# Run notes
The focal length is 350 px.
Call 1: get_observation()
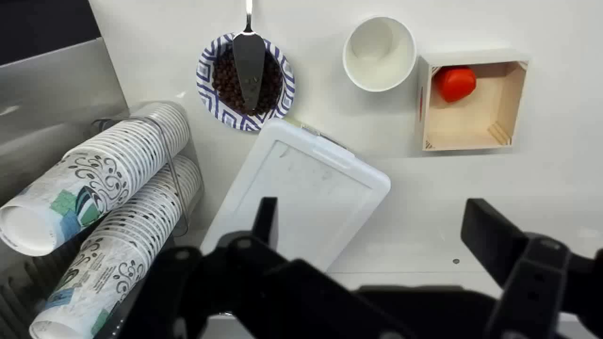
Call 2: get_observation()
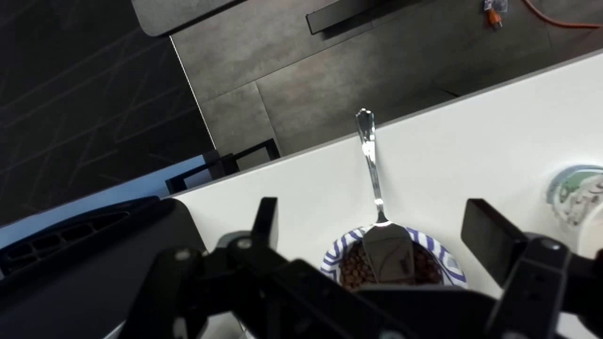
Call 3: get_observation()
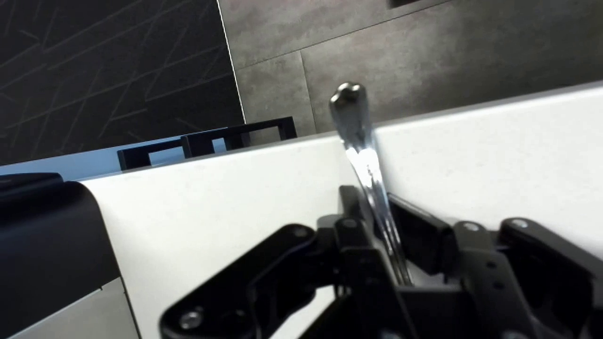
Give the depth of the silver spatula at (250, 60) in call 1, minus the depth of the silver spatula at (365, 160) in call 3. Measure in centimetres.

34.5

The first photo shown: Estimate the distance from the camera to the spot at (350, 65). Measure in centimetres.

44.8

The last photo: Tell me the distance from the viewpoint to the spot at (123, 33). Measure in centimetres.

149.9

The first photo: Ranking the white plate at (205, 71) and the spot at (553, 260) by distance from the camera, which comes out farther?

white plate at (205, 71)

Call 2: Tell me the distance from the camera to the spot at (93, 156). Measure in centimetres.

170.7

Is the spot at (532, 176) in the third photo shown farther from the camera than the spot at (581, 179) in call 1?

no

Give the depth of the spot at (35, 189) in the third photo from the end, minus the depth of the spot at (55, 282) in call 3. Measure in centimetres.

9.9

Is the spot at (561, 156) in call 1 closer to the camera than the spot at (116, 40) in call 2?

yes

